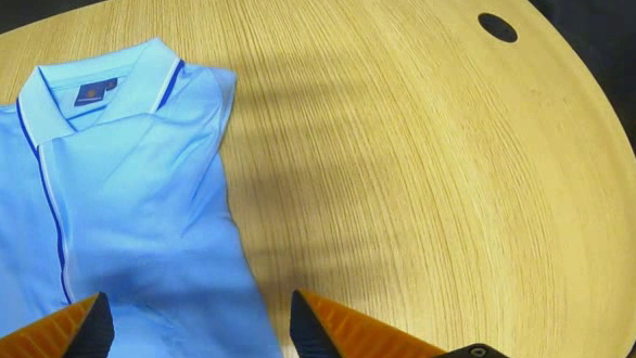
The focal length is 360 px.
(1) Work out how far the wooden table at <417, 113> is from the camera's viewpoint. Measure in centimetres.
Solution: About 26.4 cm from the camera.
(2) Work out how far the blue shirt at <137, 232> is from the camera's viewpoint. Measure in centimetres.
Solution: About 19.6 cm from the camera.
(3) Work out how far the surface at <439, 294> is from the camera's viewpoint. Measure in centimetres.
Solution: About 21.0 cm from the camera.
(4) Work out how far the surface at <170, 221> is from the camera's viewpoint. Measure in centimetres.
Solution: About 20.3 cm from the camera.
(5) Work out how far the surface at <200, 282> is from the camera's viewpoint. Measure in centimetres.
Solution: About 19.2 cm from the camera.
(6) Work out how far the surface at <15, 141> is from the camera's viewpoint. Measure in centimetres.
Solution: About 20.8 cm from the camera.
